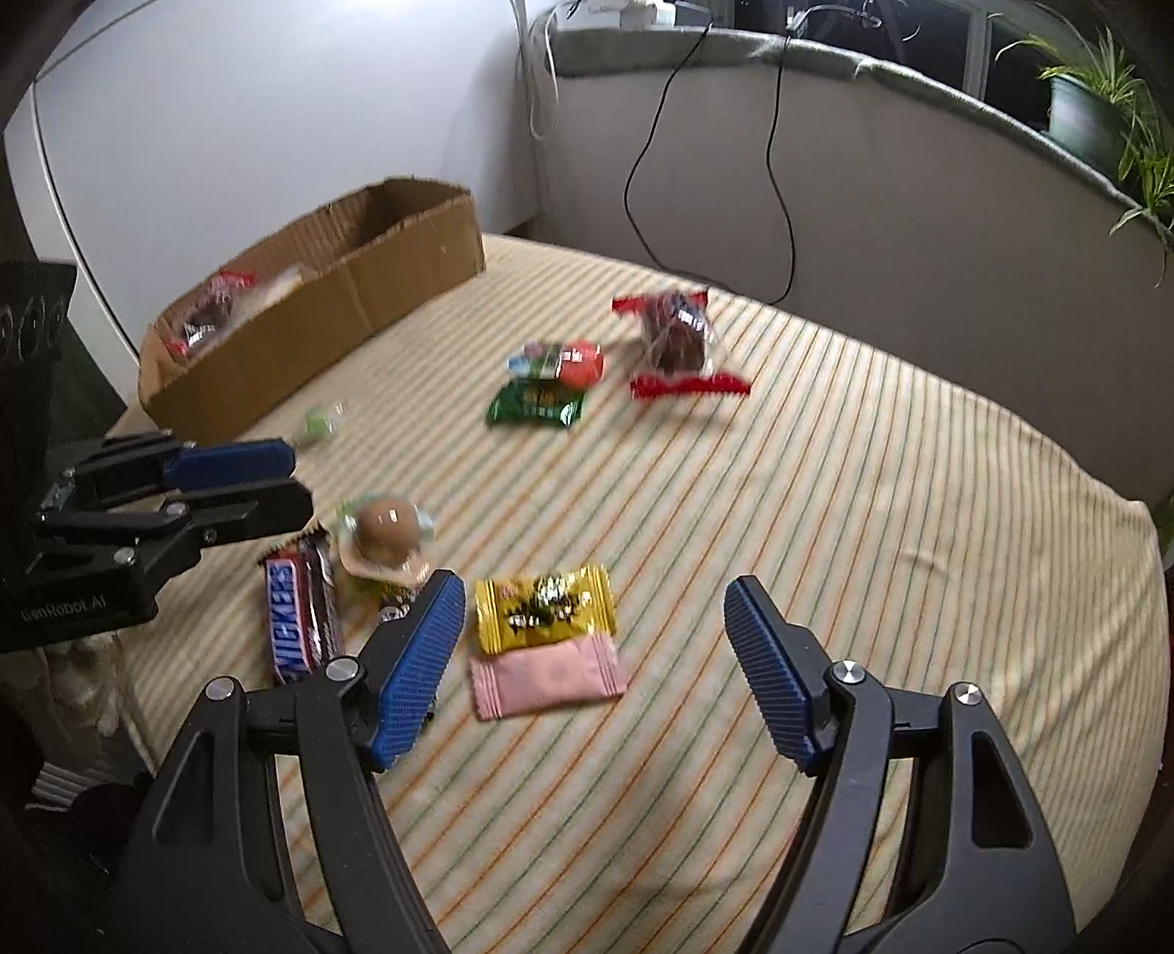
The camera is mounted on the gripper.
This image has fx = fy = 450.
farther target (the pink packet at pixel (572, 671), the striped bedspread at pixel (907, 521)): the striped bedspread
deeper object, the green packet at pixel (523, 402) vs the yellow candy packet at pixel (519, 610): the green packet
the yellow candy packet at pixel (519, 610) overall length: 4.8 centimeters
